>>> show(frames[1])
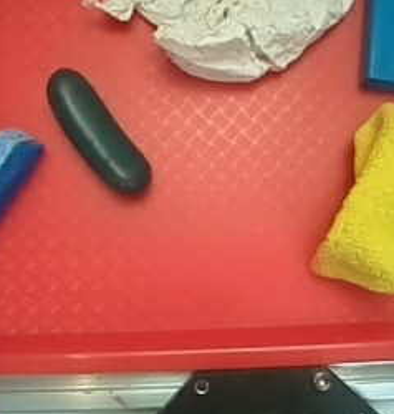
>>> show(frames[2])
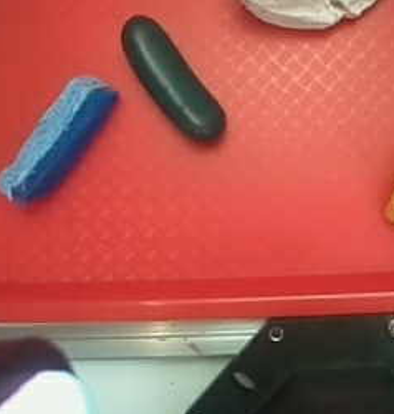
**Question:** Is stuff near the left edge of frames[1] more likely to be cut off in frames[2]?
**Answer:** no

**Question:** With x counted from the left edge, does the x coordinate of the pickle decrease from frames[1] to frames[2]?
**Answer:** no

